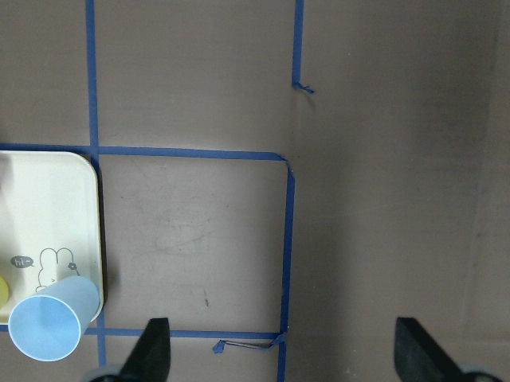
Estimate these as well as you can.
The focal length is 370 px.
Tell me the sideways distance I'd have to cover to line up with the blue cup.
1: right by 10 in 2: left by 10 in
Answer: 2: left by 10 in
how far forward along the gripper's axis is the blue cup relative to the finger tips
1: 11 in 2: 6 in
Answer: 1: 11 in
